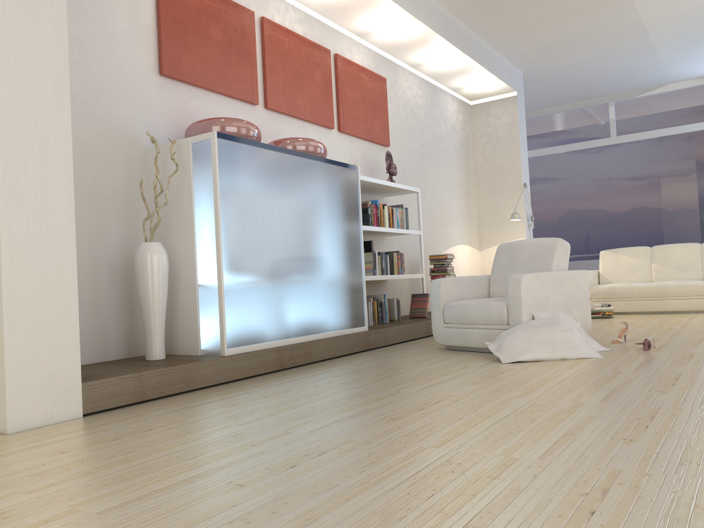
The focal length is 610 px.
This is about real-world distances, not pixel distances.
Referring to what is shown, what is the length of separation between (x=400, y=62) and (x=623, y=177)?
34.9 feet

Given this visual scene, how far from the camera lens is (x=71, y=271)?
2898 mm

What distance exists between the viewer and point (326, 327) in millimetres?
4639

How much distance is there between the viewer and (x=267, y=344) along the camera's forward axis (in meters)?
4.07

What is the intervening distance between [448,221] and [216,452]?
6546mm

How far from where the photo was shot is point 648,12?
23.6 feet

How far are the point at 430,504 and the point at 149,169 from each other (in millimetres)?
3262

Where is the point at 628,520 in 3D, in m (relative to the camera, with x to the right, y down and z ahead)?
(0.63, 0.58, 1.38)

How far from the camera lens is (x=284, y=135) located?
545 cm

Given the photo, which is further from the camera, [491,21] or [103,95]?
[491,21]

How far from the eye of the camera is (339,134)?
6.20m

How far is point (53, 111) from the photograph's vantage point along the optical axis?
2.87m

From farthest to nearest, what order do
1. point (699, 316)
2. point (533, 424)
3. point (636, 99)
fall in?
point (636, 99), point (699, 316), point (533, 424)

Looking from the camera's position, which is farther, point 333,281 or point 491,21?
point 491,21

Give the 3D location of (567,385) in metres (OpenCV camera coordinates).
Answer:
(1.08, 0.61, 3.06)

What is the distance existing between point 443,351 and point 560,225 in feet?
39.1

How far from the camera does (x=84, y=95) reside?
150 inches

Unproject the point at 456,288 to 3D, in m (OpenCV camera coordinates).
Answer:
(0.85, 0.20, 4.96)

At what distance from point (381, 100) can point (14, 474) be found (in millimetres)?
5698

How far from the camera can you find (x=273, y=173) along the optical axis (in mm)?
4228

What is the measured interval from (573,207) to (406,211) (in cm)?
1057

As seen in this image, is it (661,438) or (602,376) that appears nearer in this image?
(661,438)

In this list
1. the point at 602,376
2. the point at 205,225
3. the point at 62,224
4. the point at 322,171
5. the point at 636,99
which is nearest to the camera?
the point at 62,224
